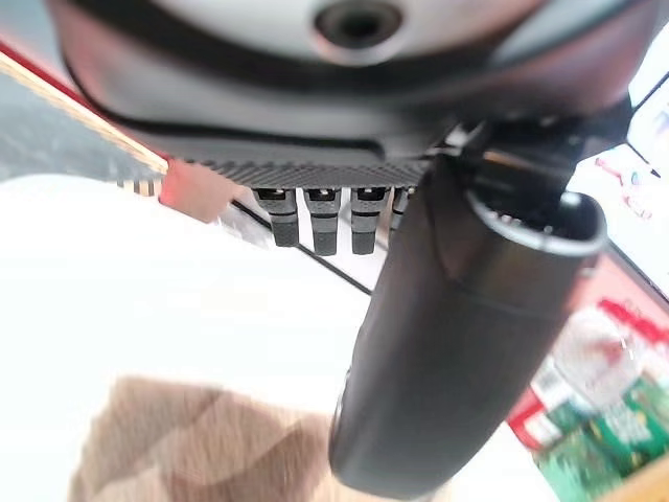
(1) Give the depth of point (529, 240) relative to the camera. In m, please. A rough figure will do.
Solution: 0.05 m
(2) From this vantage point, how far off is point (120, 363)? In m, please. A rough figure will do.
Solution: 0.15 m
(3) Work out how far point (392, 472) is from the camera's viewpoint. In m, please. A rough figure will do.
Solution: 0.09 m
